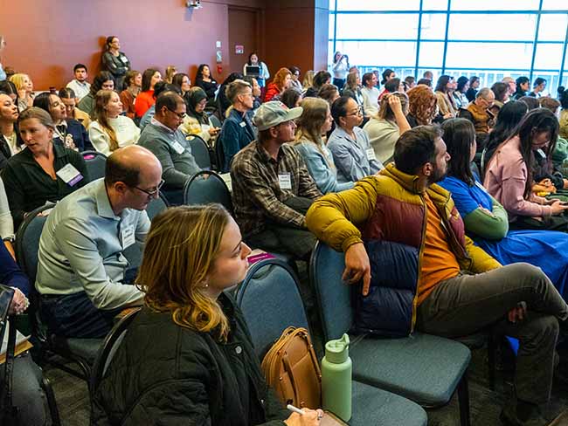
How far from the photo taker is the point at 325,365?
138cm

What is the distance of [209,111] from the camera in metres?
8.12

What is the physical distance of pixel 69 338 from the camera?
184 cm

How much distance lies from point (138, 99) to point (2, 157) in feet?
11.6

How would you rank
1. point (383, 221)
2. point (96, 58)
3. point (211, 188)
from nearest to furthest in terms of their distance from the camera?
point (383, 221) < point (211, 188) < point (96, 58)

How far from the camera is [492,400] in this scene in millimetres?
2203

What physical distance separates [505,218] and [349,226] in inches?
43.3

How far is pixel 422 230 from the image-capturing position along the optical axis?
1.88 meters

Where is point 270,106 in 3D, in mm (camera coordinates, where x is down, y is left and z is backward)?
(-609, 77, -2803)

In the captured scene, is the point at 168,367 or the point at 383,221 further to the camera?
the point at 383,221

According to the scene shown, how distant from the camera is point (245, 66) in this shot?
34.1ft

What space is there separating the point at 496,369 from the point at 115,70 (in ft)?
25.6

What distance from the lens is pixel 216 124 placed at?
228 inches

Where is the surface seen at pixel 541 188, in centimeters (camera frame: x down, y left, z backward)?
(-17, -173, -332)

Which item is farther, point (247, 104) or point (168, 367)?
point (247, 104)

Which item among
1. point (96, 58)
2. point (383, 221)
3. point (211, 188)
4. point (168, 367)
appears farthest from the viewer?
point (96, 58)

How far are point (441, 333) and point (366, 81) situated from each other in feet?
24.1

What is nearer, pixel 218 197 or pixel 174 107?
pixel 218 197

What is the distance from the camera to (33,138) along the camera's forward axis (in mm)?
2705

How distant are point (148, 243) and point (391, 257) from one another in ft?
3.30

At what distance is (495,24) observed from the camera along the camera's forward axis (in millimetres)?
11273

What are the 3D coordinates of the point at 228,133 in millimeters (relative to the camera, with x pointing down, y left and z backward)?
(-671, 471, -4184)

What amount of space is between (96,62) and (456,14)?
814 centimetres
